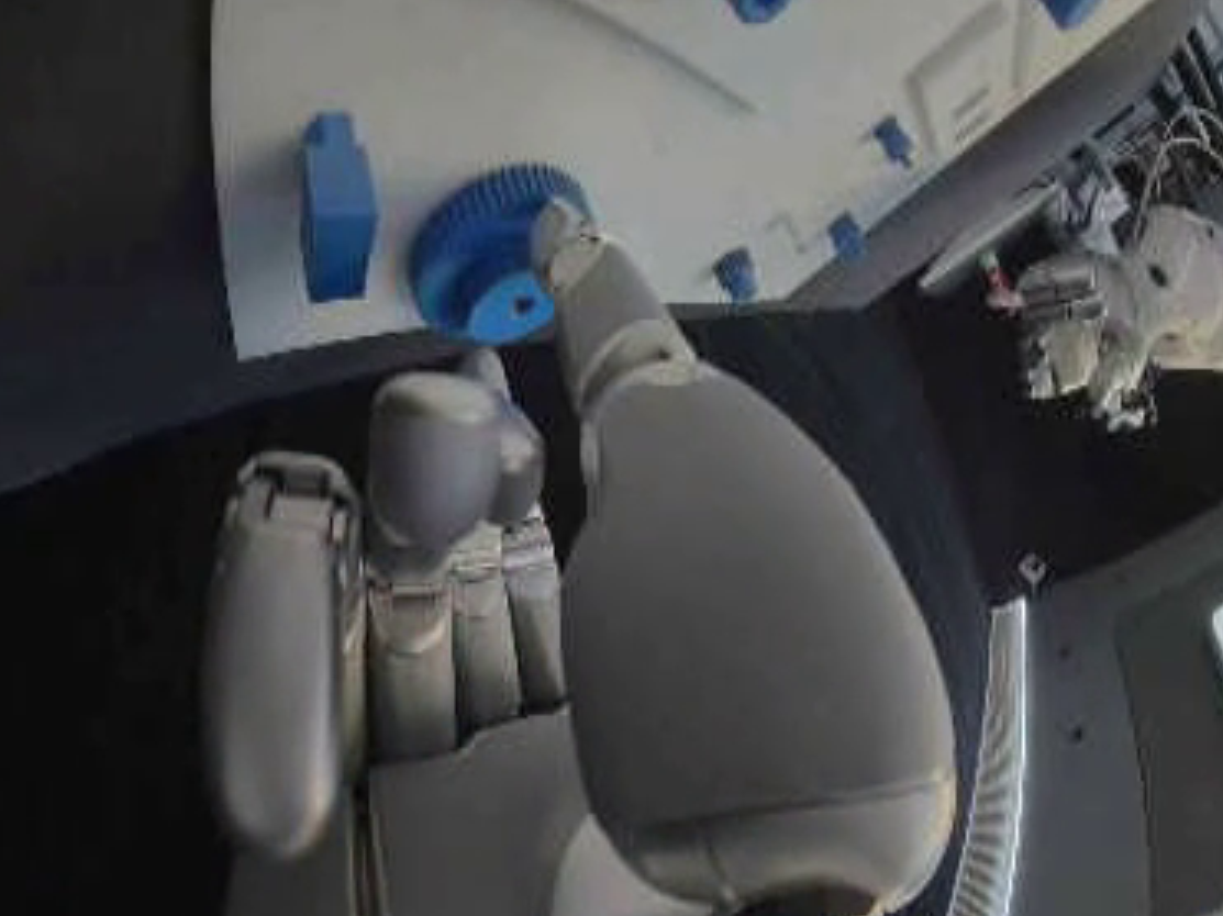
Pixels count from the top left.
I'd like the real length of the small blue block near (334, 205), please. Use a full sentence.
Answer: Based on the photo, the length of the small blue block near (334, 205) is estimated at 3.2cm.
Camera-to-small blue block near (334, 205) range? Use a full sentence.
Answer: Looking through the camera, the small blue block near (334, 205) is about 6.5cm away.
